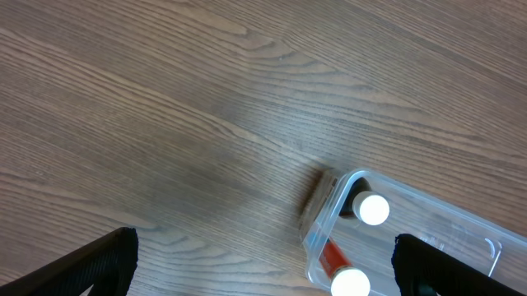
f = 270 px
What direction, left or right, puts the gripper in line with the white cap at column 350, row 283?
Looks like right.

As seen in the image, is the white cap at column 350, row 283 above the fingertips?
No.

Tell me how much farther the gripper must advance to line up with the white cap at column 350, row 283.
8.6cm along the approach axis.

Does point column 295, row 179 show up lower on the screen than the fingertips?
No.

